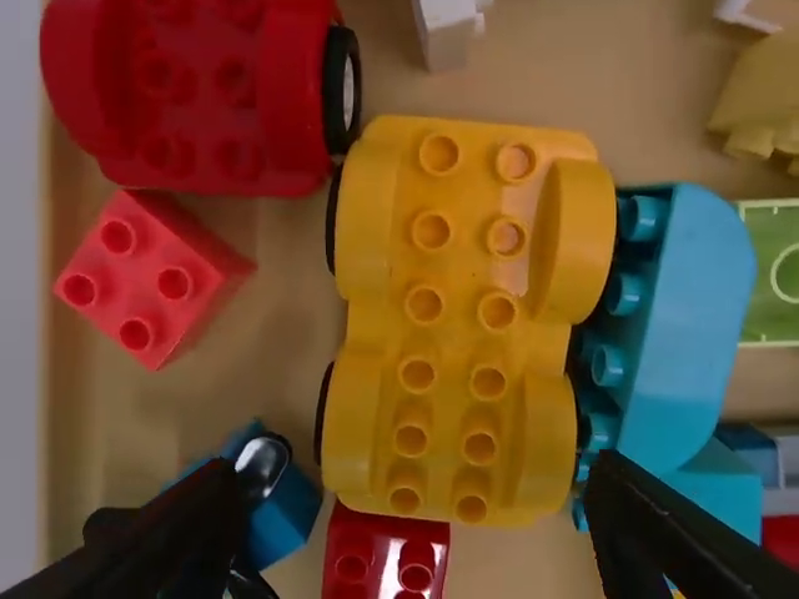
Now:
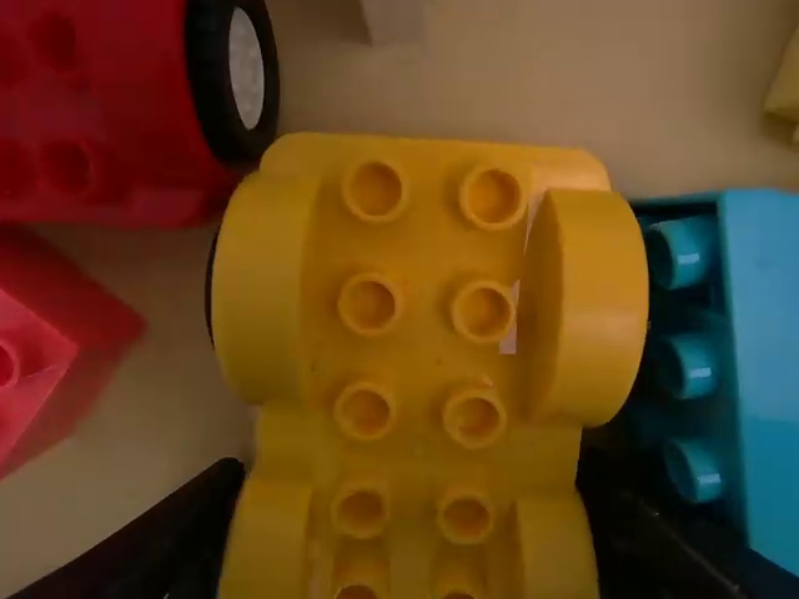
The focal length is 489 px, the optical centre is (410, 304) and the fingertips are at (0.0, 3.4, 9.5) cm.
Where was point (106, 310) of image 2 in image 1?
[231, 256]
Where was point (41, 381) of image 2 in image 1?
[198, 299]
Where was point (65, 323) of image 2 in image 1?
[213, 261]
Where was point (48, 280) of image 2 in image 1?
[195, 232]
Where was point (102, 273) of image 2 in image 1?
[227, 234]
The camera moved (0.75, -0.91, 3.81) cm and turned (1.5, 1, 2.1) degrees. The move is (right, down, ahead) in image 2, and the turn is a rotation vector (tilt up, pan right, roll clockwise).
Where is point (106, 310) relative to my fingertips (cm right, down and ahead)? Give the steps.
In image 1: (231, 256)
Lens distortion: small
Corrected for the turn = (231, 256) rotated by (-1.5, -1, -2.1) degrees = (220, 275)
Parallax in x = 220 - 106 = 114 px
Pixels from centre = 220 - 410 = -190 px
Depth = (focal length * move right - pixels from centre * move ahead) / parallax = (489 * 0.75 - (-190) * 3.81) / 114 = (366.75 - (-723.9)) / 114 = 1090.65 / 114 = 9.6 cm
Right of the camera = (x - centre x) * depth / focal length = (106 - 410) * 9.6 / 489 = -6.0 cm
Down from the camera = (y - centre y) * depth / focal length = (310 - 304) * 9.6 / 489 = 0.1 cm
Offset = (right, down, depth) - fingertips = (-6.0, 0.1, 9.6) - (0.0, 3.4, 9.5) = (-6.0, -3.3, 0.1) cm
Between the fingers? no
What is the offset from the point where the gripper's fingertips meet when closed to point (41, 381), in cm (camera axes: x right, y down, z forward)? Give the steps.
In image 1: (198, 299)
Lens distortion: small
Corrected for the turn = (198, 299) rotated by (-1.5, -1, -2.1) degrees = (188, 320)
Parallax in x = 188 - 41 = 147 px
Pixels from centre = 188 - 410 = -222 px
Depth = (focal length * move right - pixels from centre * move ahead) / parallax = (489 * 0.75 - (-222) * 3.81) / 147 = (366.75 - (-845.82)) / 147 = 1212.57 / 147 = 8.2 cm
Right of the camera = (x - centre x) * depth / focal length = (41 - 410) * 8.2 / 489 = -6.2 cm
Down from the camera = (y - centre y) * depth / focal length = (381 - 304) * 8.2 / 489 = 1.3 cm
Offset = (right, down, depth) - fingertips = (-6.2, 1.3, 8.2) - (0.0, 3.4, 9.5) = (-6.2, -2.1, -1.3) cm
Between the fingers? no
